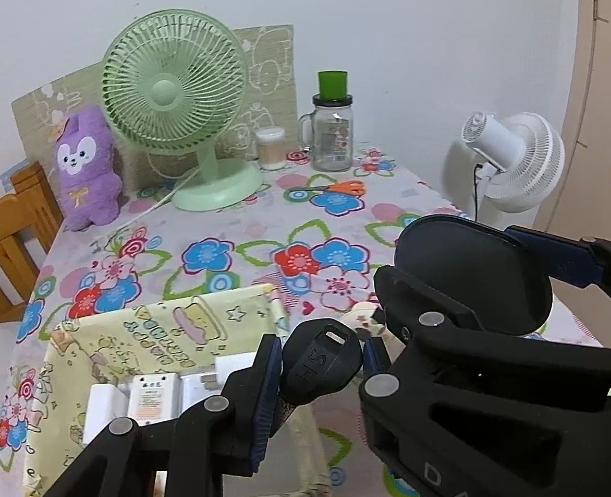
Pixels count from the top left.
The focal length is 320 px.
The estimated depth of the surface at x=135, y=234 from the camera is 0.477 metres.
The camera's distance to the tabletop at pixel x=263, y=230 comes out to 0.456 metres.
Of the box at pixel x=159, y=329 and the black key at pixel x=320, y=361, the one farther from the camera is the box.
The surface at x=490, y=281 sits 0.117 metres from the camera.
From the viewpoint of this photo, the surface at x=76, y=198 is 0.465 metres away.
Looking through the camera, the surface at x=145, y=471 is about 0.060 metres away.
